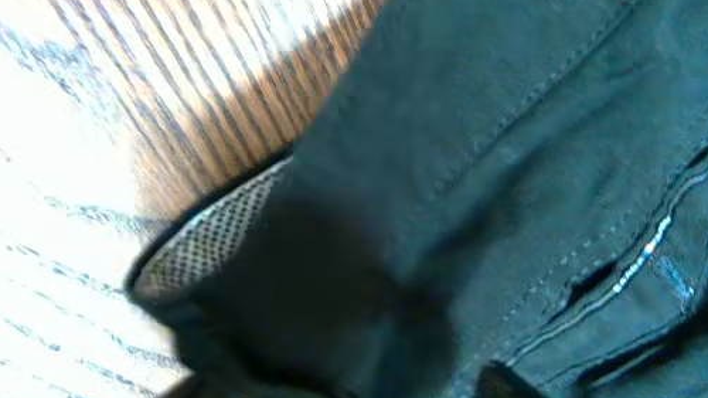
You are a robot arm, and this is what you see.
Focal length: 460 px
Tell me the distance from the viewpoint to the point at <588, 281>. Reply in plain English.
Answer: Close to 5.2 inches.
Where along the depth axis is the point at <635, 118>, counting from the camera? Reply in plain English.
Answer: About 4.8 inches.
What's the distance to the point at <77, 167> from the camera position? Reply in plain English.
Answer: I'd say 3.4 inches.
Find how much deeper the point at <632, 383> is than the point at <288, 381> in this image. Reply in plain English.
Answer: 1.9 inches.
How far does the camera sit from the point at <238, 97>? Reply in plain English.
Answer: That's 3.6 inches.
